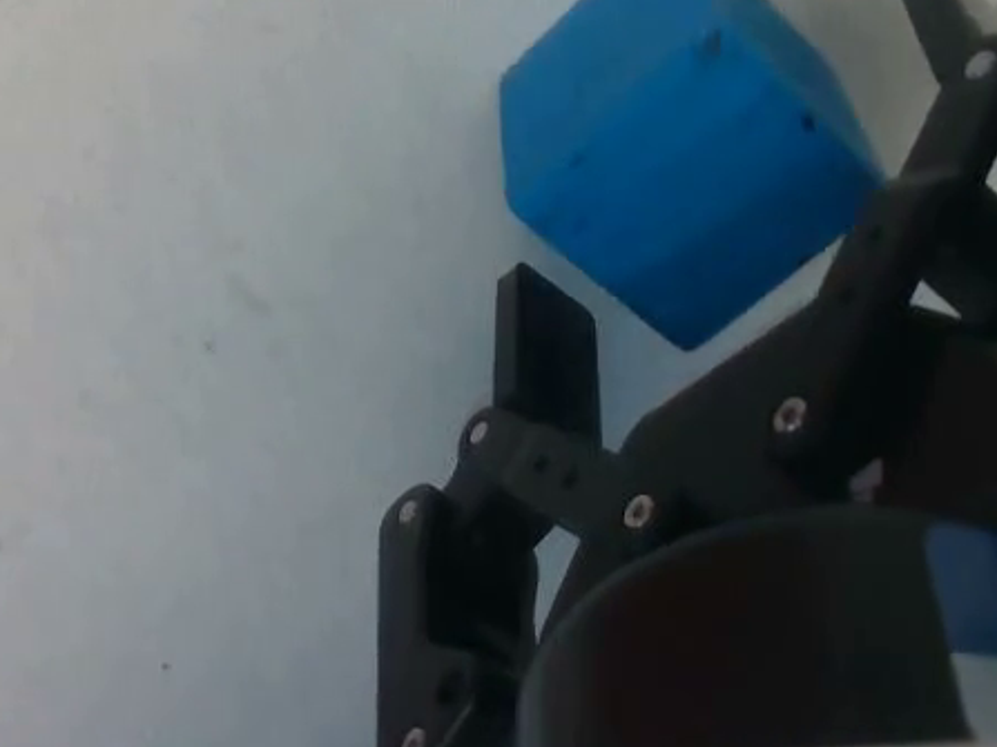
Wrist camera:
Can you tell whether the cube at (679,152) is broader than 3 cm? Yep.
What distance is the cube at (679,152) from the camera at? Roughly 0.231 m from the viewpoint.
